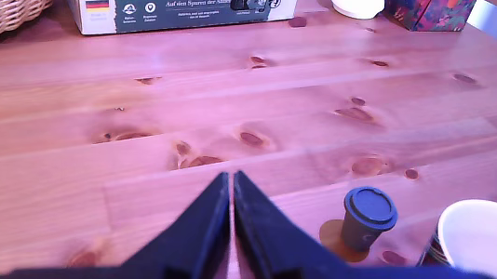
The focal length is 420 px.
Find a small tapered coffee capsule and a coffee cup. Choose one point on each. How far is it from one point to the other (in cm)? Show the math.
Small tapered coffee capsule: at (367, 219), depth ≈ 29.5 cm
Coffee cup: at (476, 235), depth ≈ 27.8 cm
Difference in the image plane ≈ 6.6 cm
Depth difference = 29.5 − 27.8 = 1.7 cm
Distance = √(difference in the image plane² + depth difference²) = √(6.6² + 1.7²) = 6.8 cm
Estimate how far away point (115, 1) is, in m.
0.500
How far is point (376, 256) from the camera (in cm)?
31.8
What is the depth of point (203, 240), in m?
0.089
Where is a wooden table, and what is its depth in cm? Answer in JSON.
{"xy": [191, 98], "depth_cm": 44.6}
